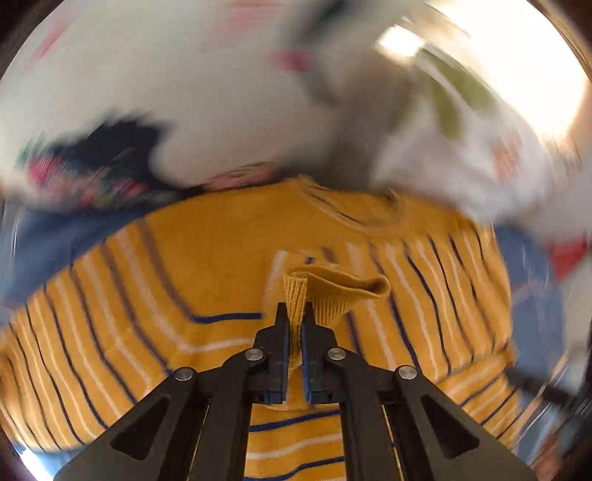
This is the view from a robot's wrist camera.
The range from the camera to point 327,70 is 93 mm.
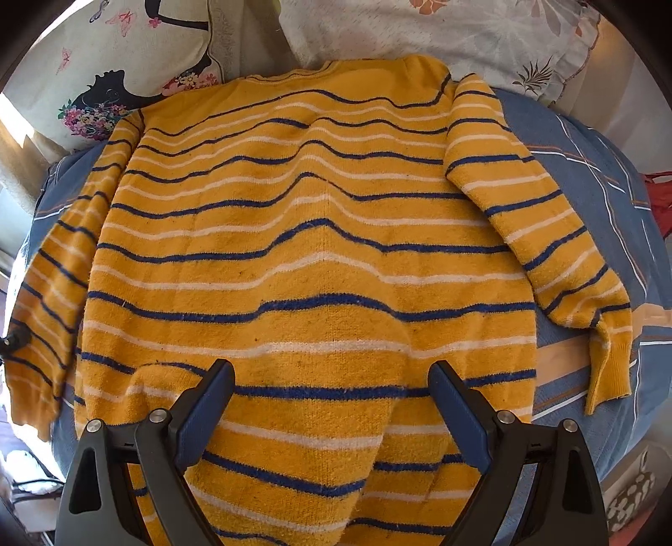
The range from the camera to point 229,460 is 85 mm.
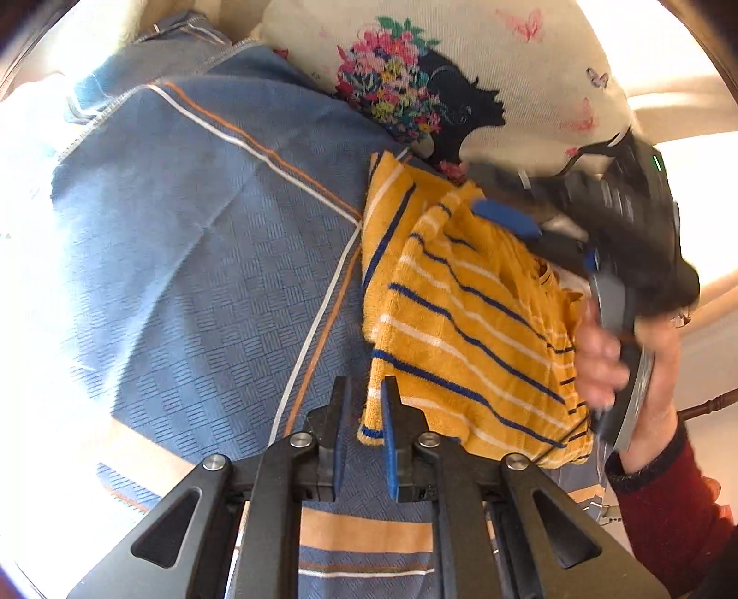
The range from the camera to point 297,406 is 146 mm.
